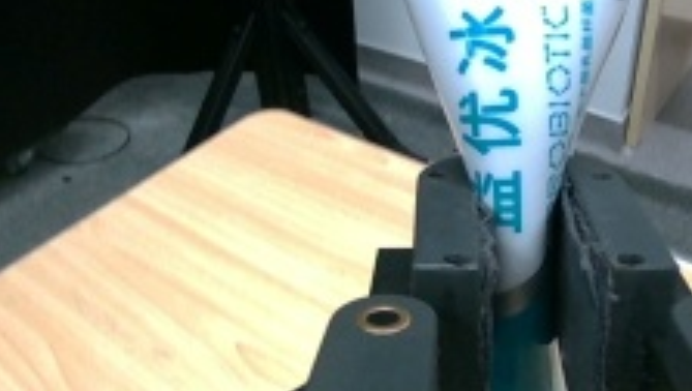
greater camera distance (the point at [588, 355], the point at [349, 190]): The point at [349, 190].
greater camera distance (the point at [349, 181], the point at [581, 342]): The point at [349, 181].
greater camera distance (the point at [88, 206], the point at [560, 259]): The point at [88, 206].
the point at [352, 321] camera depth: 71 millimetres.
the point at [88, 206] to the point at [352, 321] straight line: 1551 millimetres.
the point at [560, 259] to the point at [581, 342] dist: 13 millimetres.
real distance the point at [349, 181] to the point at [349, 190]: 10 millimetres.
